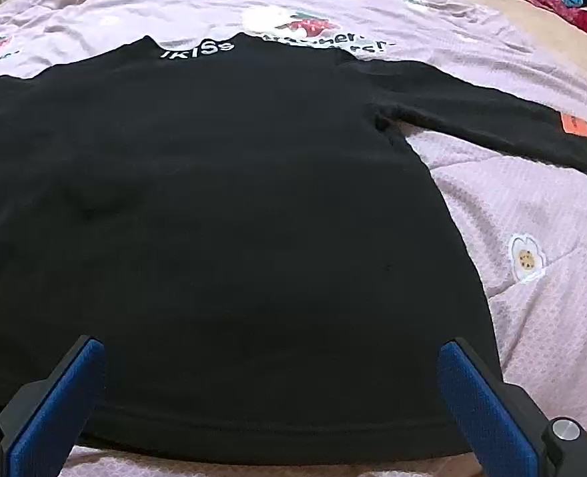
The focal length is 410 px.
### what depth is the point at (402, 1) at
70.7 cm

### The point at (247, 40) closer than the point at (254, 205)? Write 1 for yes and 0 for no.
0

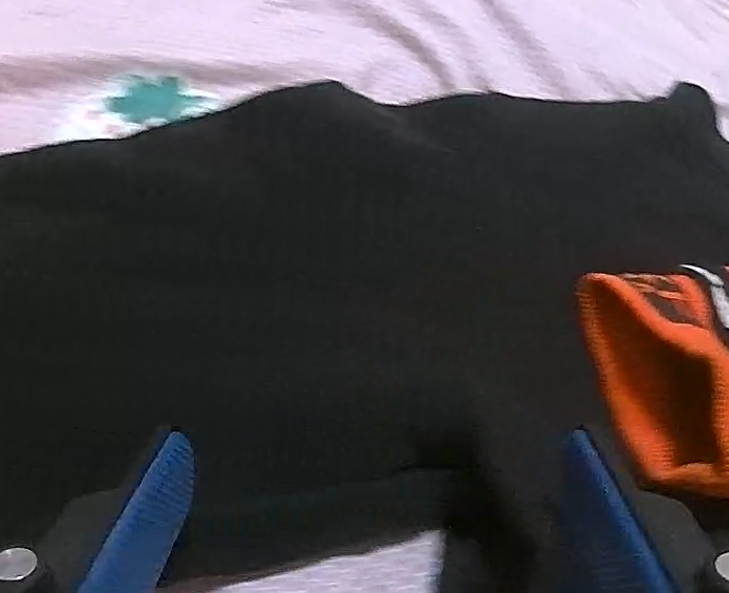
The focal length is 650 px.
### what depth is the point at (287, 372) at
16.0 cm

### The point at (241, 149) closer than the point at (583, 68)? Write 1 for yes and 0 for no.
1

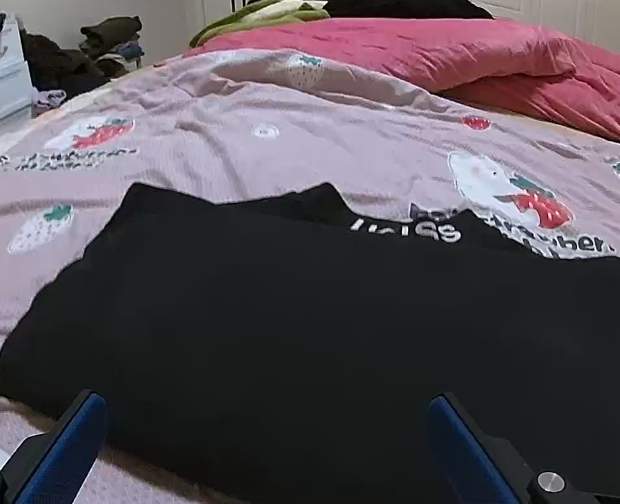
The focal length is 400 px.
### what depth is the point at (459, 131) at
54.9 cm

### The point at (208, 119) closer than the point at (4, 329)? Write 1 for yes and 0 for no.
0

